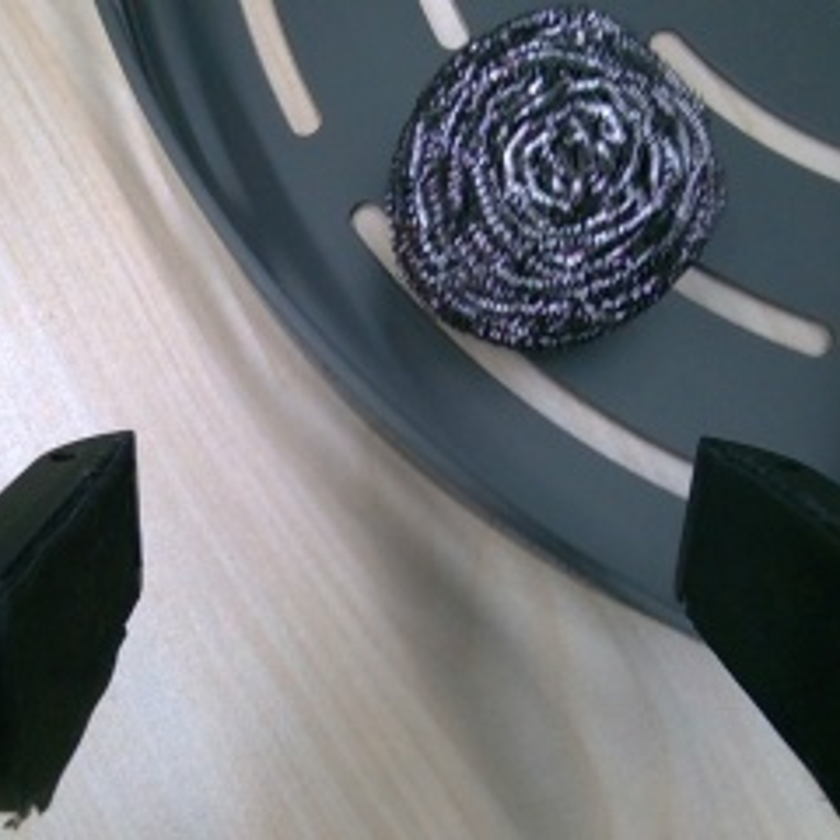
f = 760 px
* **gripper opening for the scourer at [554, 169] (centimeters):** 5.8
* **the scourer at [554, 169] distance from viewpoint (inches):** 5.2
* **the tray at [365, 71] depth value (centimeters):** 17.5
